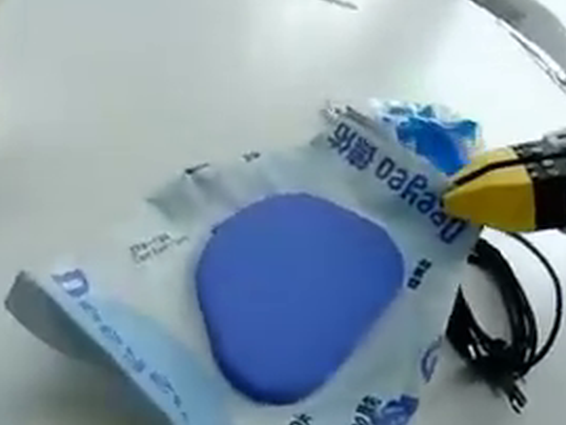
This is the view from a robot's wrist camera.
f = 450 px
Which of pixel (120,207) and pixel (249,346) is the camera farther from? Tell me briefly.
Answer:
I think pixel (120,207).
Which of pixel (186,417) and pixel (148,280) is the camera farther from? Tell me briefly.
Answer:
I think pixel (148,280).
Which of pixel (285,352) and pixel (407,255) is the camera farther from? Tell me briefly.
Answer:
I think pixel (407,255).
How far away does pixel (194,217) sit from the point where this was shot? Tell me briefly.
Answer:
About 0.178 m.
How far is it from pixel (194,217) over to pixel (120,207)? Tell me briefly.
Answer:
Straight line: 0.039 m.
How much is the distance from pixel (186,417) to pixel (407,255)? Tell me briefly.
Answer:
My estimate is 0.137 m.
